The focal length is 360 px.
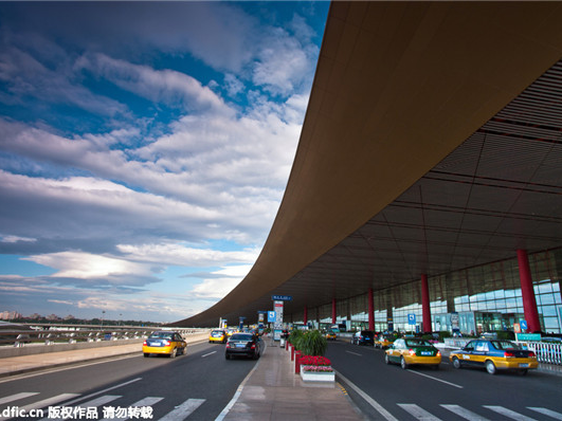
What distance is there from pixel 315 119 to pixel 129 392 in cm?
1394

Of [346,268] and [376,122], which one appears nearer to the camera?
[376,122]

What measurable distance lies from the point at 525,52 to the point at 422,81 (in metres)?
3.16

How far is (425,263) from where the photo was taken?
130ft

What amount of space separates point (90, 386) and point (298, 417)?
636 centimetres

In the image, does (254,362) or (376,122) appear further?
(254,362)

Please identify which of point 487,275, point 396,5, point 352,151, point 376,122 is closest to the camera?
point 396,5

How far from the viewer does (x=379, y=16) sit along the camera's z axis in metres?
11.3

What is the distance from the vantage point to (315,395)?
9.42m

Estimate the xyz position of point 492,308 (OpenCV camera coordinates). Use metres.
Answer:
(24.69, 11.42, 42.05)

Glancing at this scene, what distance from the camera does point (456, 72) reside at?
12233 mm

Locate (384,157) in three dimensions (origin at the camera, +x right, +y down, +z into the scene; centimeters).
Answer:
(523, -269, 1820)

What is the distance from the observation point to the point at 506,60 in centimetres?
1118

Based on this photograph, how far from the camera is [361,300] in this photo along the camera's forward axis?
248 ft

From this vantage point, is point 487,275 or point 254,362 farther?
point 487,275

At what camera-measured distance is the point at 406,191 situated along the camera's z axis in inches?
816

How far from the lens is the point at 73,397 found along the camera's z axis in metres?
8.48

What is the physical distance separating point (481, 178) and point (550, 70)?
25.7 feet

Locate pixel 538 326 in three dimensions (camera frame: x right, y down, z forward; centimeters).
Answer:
(1947, 878, 2729)

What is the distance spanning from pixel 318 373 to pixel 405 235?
20.5 metres

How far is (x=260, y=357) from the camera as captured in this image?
21.5 meters

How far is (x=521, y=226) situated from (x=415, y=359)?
14.5 metres

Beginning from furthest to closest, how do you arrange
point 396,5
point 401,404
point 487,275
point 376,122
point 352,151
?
point 487,275, point 352,151, point 376,122, point 396,5, point 401,404
